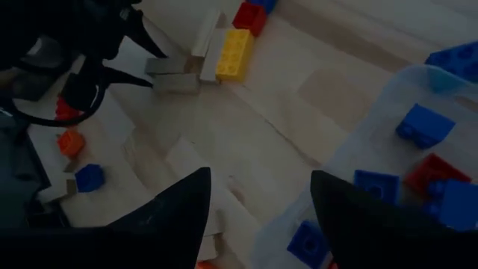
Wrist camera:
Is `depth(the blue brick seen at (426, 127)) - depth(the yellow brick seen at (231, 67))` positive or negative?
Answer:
negative
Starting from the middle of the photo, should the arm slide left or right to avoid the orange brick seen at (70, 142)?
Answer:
right
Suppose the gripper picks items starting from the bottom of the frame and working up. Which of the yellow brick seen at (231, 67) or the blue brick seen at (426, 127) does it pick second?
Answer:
the yellow brick
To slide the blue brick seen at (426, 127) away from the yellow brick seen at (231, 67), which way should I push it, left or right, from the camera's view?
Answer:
right
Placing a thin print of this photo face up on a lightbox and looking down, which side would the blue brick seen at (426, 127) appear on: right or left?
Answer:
right
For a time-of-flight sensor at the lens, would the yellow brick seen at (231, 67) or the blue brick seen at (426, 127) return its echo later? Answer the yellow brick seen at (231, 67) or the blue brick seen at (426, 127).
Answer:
the yellow brick
